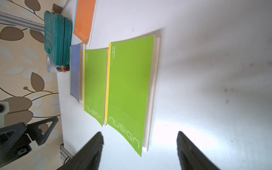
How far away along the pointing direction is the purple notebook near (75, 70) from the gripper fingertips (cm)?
Moving straight along its axis, the tool tip reaches the level of the purple notebook near (75, 70) after 29.8 cm.

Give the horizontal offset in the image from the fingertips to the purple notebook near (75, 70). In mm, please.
The sideways correction needed to align the end effector with the purple notebook near (75, 70) is 248 mm to the left.

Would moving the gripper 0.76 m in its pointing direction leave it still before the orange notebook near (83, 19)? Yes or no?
no

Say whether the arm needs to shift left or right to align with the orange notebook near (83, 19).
The orange notebook near (83, 19) lies to the gripper's left.

